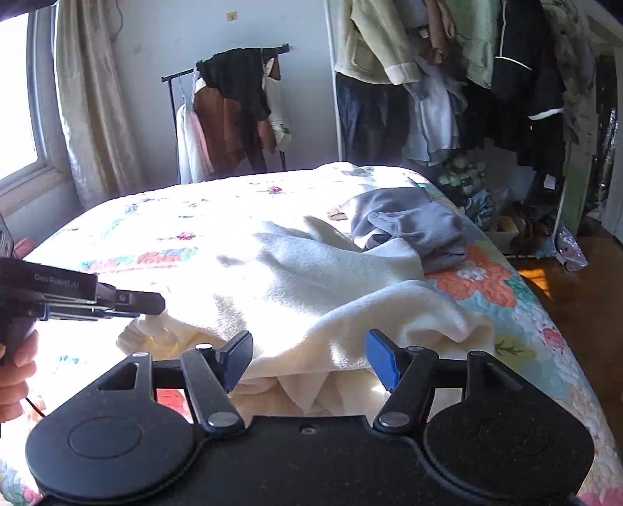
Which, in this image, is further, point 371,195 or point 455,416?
point 371,195

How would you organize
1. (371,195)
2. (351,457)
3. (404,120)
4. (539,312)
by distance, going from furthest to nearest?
(404,120) > (371,195) > (539,312) > (351,457)

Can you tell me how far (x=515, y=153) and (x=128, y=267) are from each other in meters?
1.77

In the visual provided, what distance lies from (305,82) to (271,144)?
36.8 cm

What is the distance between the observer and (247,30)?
1135 millimetres

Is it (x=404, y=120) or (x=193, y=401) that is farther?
(x=404, y=120)

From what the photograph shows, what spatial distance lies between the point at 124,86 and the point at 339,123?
1.33 metres

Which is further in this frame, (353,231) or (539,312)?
(353,231)

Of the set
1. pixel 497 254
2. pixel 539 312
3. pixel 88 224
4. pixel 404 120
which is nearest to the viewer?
pixel 539 312

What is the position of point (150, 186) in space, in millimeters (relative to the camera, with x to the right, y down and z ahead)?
(-958, -504, 1517)

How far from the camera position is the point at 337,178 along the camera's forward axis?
2.295 ft

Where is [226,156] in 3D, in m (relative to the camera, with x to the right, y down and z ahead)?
(-0.381, -0.529, 1.246)

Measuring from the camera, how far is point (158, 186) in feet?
5.00

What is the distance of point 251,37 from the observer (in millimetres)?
1155

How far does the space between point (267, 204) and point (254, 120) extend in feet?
2.15

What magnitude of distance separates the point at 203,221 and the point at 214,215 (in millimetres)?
44

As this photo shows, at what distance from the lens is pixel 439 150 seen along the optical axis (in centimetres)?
117.4

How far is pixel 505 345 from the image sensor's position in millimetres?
282

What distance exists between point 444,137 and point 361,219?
0.96 m

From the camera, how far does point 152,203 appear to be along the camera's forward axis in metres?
0.91

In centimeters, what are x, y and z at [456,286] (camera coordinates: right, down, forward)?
(21.7, 2.5, 38.5)

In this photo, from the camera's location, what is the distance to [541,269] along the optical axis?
4.259 feet

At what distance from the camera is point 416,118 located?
3.658 feet
